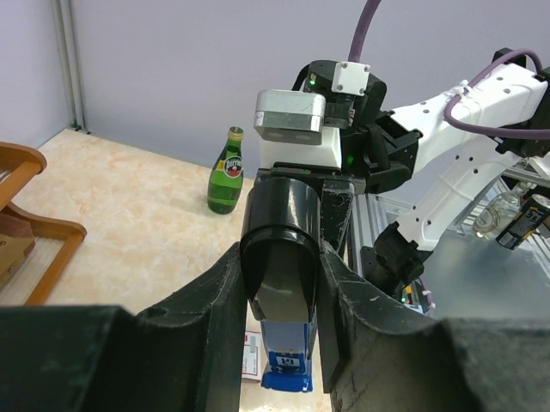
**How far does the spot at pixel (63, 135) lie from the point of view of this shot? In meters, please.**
I'd estimate 0.779 m.

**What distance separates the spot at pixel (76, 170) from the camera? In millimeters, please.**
About 702 mm.

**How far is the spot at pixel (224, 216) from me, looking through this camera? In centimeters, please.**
That's 70.8 cm.

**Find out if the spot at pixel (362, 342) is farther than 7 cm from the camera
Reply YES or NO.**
NO.

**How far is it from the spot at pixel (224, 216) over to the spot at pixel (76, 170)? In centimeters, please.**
Close to 32.9 cm.

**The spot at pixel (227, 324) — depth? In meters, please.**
Looks like 0.086 m.

